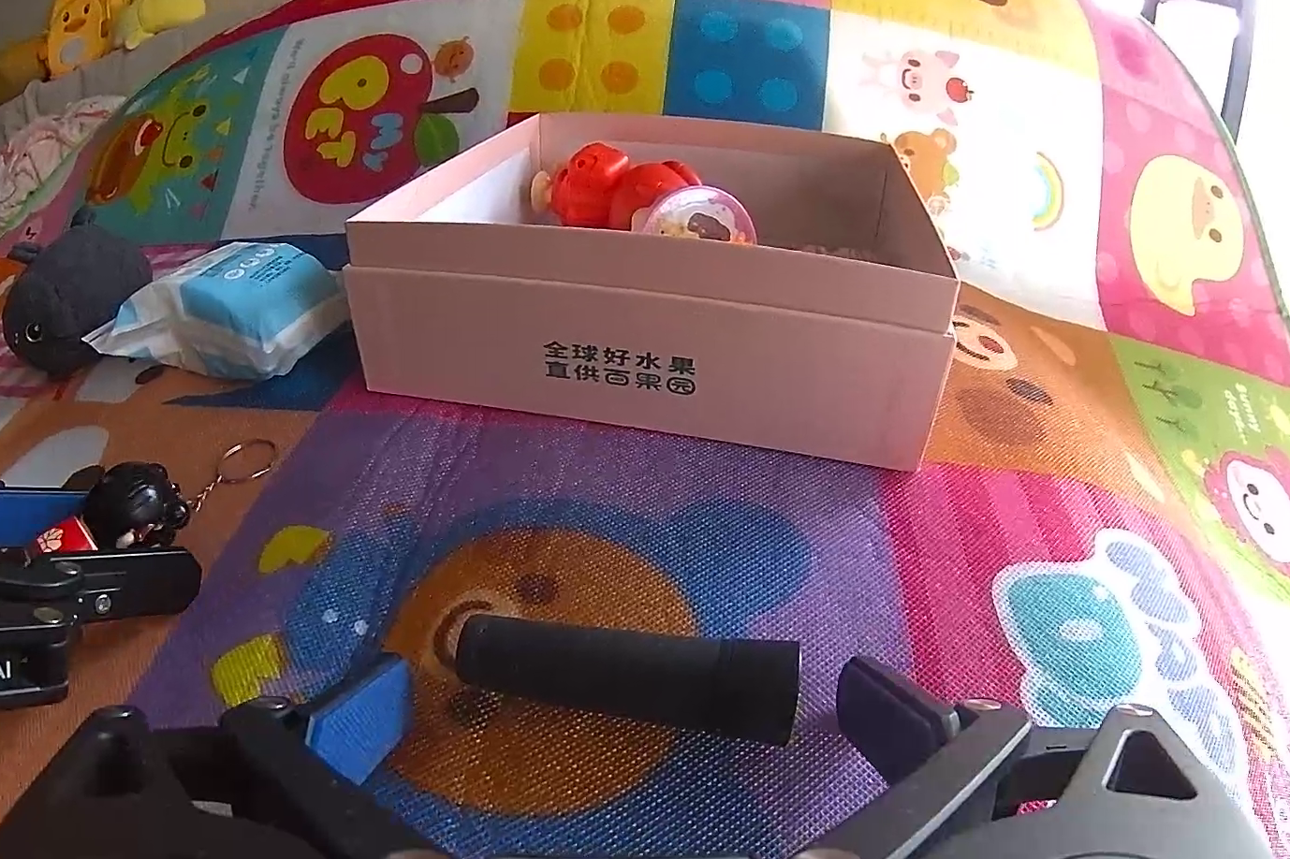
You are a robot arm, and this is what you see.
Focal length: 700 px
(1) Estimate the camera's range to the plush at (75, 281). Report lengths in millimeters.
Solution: 248 millimeters
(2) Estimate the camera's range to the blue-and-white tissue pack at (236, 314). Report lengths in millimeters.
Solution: 228 millimeters
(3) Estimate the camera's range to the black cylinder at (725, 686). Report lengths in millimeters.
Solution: 125 millimeters
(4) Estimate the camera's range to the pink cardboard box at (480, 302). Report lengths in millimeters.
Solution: 213 millimeters
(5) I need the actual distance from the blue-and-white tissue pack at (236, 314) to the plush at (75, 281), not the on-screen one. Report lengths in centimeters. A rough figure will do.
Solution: 13 centimeters
